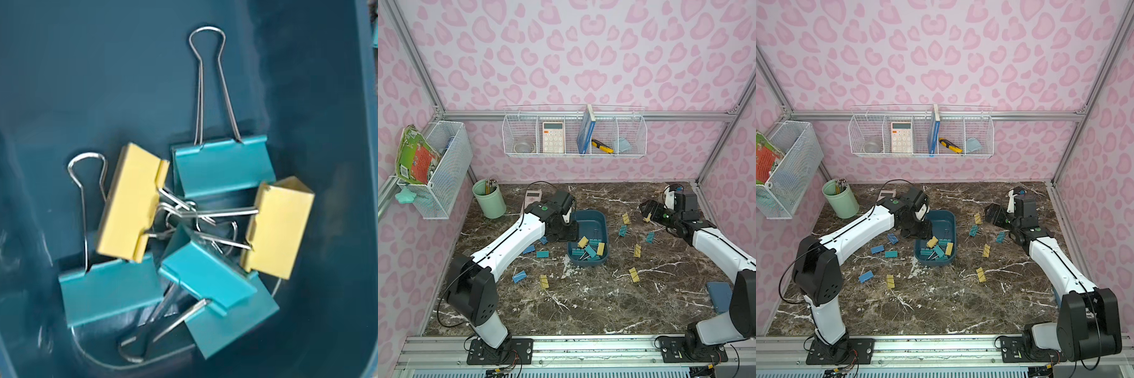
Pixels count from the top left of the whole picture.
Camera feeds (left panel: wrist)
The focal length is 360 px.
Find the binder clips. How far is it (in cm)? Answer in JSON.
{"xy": [130, 204], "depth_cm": 17.2}
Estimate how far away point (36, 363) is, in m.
0.156
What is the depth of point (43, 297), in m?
0.182
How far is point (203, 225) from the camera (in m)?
0.195
